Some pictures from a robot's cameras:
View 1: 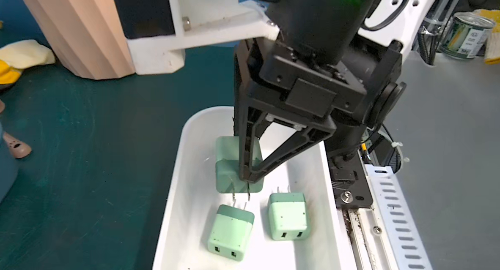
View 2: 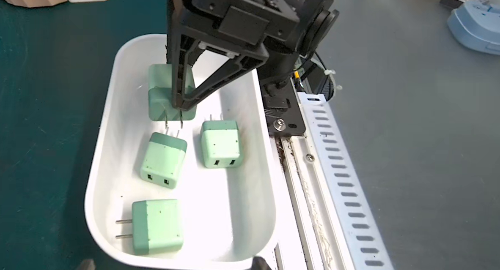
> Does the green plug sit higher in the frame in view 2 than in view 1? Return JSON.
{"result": "yes"}
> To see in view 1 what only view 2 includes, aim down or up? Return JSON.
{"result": "down"}
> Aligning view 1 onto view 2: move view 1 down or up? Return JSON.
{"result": "up"}
